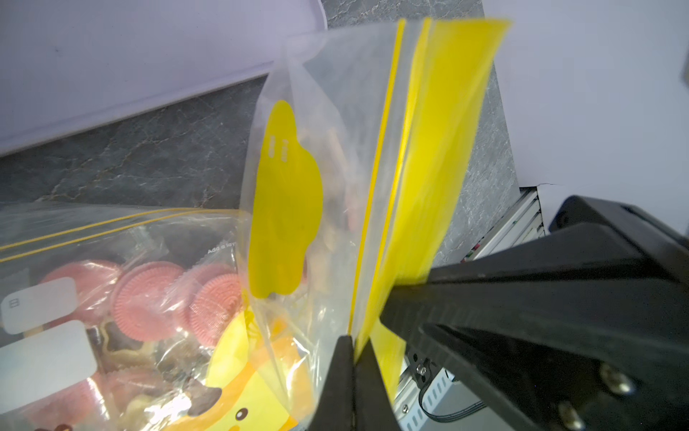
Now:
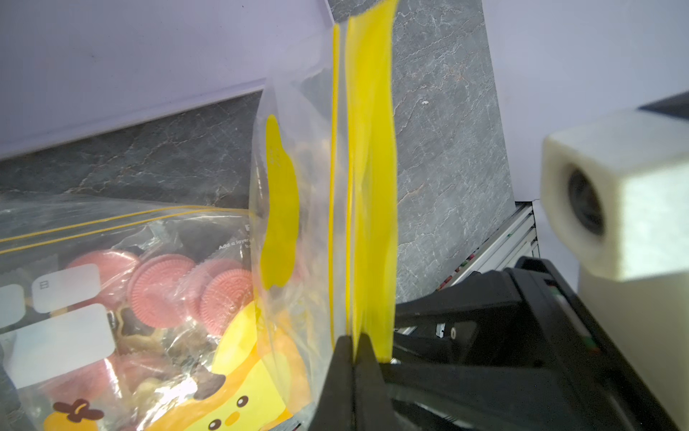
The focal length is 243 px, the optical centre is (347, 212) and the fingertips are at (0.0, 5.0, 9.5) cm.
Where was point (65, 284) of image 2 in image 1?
[38, 301]
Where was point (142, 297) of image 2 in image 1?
[126, 309]
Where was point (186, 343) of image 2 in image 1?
[176, 356]
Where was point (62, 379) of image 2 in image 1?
[42, 403]
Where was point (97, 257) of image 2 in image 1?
[74, 269]
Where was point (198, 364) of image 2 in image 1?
[191, 378]
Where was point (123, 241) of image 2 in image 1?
[103, 250]
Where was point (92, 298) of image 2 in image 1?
[69, 314]
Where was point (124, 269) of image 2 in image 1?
[105, 280]
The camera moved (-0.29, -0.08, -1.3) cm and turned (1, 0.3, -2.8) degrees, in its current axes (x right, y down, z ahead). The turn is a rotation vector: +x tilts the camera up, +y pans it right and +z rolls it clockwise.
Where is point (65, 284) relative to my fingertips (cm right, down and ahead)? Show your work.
In image 1: (38, 301)
Lens distortion: small
Corrected for the turn = (38, 301) rotated by (-1, -0.3, 2.8) degrees = (29, 291)
Shift in x = 29 - 65 = -36 px
Pixels from centre = 29 - 347 = -318 px
Depth = (focal length * move right - pixels from centre * move ahead) / shift = (243 * (-0.29) - (-318) * (-1.3)) / (-36) = (-70.47 - 413.4) / (-36) = -483.87 / (-36) = 13.4 cm
Right of the camera: about -15.6 cm
Down from the camera: about 3.7 cm
From the fingertips = (right, down, depth) - fingertips = (-15.6, 3.7, 13.4) - (0.0, 5.0, 9.5) = (-15.6, -1.3, 3.9) cm
Between the fingers? no
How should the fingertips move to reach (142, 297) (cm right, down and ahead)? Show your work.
In image 1: (126, 309)
Lens distortion: small
Corrected for the turn = (126, 309) rotated by (-1, -0.3, 2.8) degrees = (118, 303)
Shift in x = 118 - 142 = -24 px
Pixels from centre = 118 - 347 = -229 px
Depth = (focal length * move right - pixels from centre * move ahead) / shift = (243 * (-0.29) - (-229) * (-1.3)) / (-24) = (-70.47 - 297.7) / (-24) = -368.17 / (-24) = 15.3 cm
Right of the camera: about -13.0 cm
Down from the camera: about 5.0 cm
From the fingertips = (right, down, depth) - fingertips = (-13.0, 5.0, 15.3) - (0.0, 5.0, 9.5) = (-13.0, 0.0, 5.8) cm
Between the fingers? no
